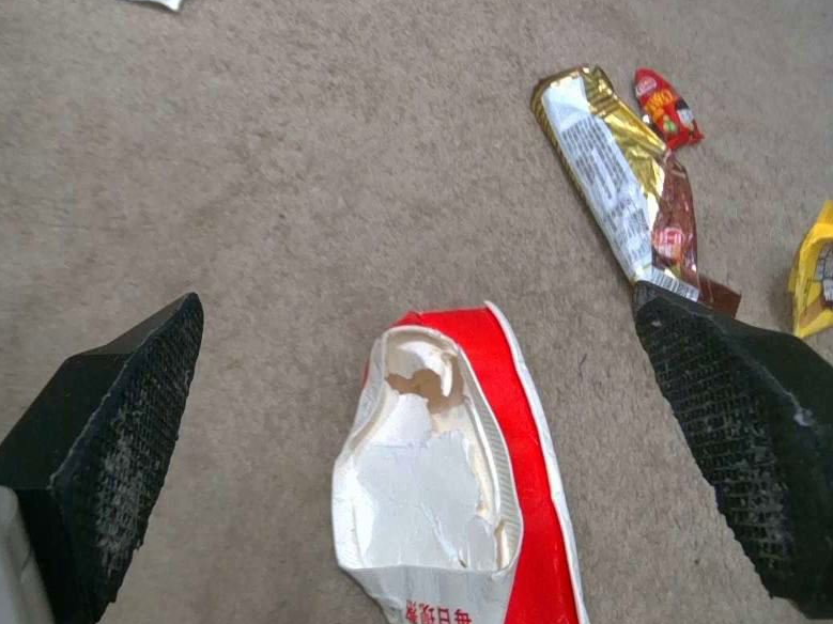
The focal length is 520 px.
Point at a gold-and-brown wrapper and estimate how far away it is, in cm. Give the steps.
Position in the image: (630, 180)
Opposite edges: (597, 220), (683, 170)
Apparent span = √((683 − 597)² + (220 − 170)²) = 99 px
True span ≈ 6.4 cm
Depth = focal length × true span / apparent span = 520 × 6.4 / 99 = 33.6 cm
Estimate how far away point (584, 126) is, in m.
0.37
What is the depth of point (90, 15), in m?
0.37
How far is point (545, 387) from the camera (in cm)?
30.0
